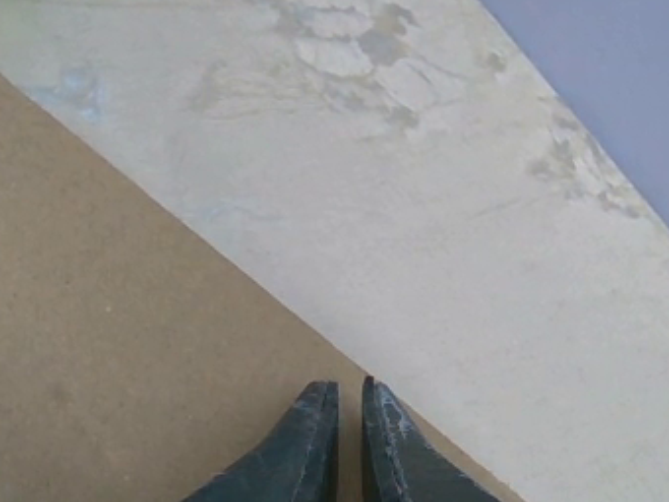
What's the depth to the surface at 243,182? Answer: 38.2 cm.
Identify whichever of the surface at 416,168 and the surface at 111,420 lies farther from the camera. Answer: The surface at 416,168.
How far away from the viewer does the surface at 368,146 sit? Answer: 41.4 cm.
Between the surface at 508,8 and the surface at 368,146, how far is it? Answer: 14.3 cm.
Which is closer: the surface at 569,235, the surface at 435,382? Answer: The surface at 435,382.
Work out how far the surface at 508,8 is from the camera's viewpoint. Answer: 47.9 cm.
